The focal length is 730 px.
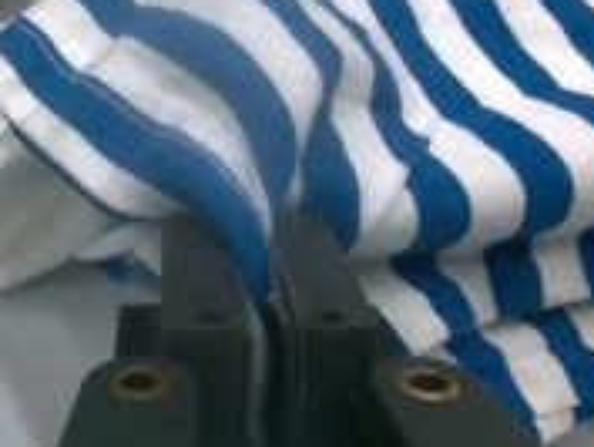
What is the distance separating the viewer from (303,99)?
111 mm

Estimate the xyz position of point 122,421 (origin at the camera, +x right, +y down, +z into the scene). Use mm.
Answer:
(-16, 18, 63)

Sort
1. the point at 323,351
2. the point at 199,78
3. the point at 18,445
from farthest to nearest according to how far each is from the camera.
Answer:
the point at 18,445
the point at 199,78
the point at 323,351

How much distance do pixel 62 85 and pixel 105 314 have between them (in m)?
0.09

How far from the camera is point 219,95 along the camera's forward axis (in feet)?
0.34

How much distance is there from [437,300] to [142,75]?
0.204 ft

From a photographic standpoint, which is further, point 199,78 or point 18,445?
point 18,445

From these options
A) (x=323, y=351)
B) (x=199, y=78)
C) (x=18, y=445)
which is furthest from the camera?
(x=18, y=445)

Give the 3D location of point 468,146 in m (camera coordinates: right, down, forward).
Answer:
(0.027, -0.013, 0.125)

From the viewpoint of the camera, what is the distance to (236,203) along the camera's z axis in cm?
9.5

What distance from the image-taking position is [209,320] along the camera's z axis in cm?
7.8

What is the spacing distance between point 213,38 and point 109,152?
2.3 cm

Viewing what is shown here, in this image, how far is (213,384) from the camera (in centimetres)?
7.6

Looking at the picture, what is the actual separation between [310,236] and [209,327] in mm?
26

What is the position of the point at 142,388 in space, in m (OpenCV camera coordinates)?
(-0.015, 0.016, 0.070)

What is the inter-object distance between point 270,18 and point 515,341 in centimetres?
7.1

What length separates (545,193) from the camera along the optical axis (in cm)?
11.9

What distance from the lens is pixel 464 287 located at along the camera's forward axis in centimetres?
13.1

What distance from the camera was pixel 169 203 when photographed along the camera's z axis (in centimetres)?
10.0

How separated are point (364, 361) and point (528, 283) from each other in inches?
2.48

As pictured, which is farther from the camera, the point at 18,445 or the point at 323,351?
the point at 18,445

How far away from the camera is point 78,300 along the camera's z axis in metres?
0.18
